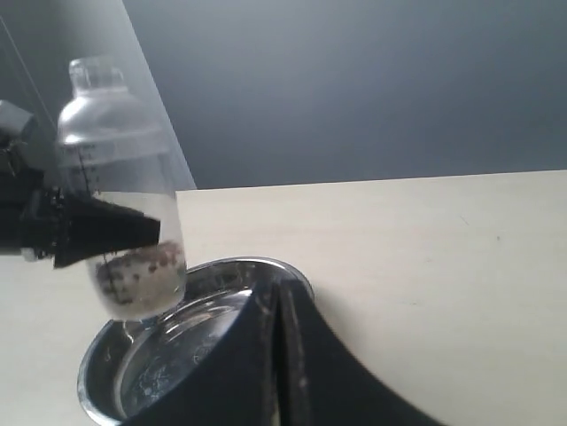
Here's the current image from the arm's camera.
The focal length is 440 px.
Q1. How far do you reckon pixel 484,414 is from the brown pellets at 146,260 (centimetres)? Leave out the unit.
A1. 24.6

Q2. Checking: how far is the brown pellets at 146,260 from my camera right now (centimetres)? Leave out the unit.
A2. 28.7

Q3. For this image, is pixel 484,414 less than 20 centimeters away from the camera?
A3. no

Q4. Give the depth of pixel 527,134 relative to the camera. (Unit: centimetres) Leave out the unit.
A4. 77.6

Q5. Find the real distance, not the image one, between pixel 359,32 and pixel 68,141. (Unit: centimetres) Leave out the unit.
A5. 68.3

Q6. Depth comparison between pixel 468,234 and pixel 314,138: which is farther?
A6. pixel 314,138

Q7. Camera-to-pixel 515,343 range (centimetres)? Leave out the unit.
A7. 33.6

